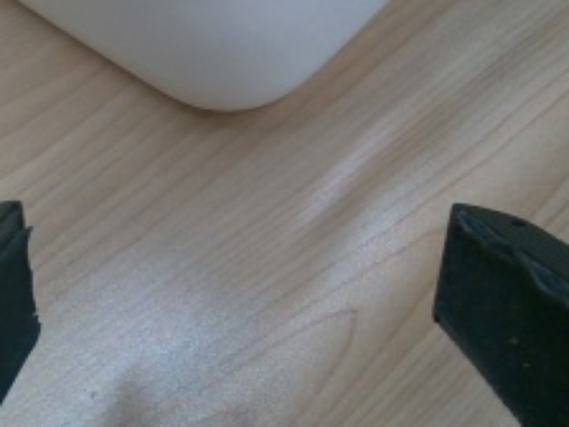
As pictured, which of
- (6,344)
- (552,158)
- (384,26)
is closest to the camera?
(6,344)

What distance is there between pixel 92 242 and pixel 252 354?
55 mm

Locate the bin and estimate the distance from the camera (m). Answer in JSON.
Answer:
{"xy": [209, 16], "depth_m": 0.136}

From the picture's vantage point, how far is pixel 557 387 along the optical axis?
3.26 inches

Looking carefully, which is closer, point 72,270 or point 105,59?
point 72,270

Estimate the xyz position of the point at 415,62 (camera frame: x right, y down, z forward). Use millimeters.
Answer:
(41, -49, 191)

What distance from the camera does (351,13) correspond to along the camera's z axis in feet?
0.543

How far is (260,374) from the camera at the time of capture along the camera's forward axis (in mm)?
137

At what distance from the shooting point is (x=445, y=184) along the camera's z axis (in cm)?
16.9

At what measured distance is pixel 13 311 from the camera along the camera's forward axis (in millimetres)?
90

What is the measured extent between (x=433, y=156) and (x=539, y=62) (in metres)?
0.054

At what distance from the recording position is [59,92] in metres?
0.174

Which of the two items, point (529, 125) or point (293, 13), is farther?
point (529, 125)

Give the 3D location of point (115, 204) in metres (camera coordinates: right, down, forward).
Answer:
(-0.049, -0.003, 0.156)

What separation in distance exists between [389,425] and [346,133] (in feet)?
0.281

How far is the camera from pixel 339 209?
16.2cm

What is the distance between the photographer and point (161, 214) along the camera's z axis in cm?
15.6

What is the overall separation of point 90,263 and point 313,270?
2.42 inches
